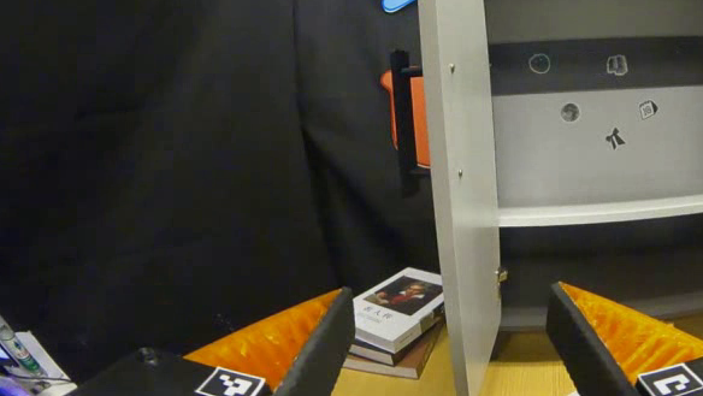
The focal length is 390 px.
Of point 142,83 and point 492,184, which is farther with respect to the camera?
point 142,83

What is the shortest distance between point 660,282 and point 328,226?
900 mm

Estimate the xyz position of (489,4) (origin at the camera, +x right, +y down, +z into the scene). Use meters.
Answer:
(0.262, -0.440, 0.643)

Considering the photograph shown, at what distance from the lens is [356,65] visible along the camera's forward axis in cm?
99.8

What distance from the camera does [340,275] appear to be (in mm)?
1242

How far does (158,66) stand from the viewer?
729 millimetres

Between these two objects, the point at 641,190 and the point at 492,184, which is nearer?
the point at 492,184

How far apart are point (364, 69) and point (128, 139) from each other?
0.647 metres

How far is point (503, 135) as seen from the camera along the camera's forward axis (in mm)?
728

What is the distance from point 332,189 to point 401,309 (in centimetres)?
49.8

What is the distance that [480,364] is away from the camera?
15.71 inches

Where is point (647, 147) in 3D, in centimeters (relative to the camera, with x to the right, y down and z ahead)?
(59.0, -9.3, 60.5)

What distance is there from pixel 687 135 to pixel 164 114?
44.10 inches

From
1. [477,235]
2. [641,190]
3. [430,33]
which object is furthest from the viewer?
[641,190]

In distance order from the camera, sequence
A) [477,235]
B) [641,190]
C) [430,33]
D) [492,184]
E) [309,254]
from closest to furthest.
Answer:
[430,33]
[477,235]
[492,184]
[641,190]
[309,254]

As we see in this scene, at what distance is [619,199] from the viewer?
26.21 inches

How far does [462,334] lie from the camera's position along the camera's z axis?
0.322 m

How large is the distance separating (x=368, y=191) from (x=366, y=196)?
0.060ft

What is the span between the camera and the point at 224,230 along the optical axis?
2.993 feet

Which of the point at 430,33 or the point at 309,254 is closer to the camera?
the point at 430,33

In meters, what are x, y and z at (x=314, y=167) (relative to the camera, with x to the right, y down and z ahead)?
(-0.108, -0.095, 1.119)

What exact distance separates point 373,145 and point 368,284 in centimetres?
51.0

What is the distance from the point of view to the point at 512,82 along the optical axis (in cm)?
68.2
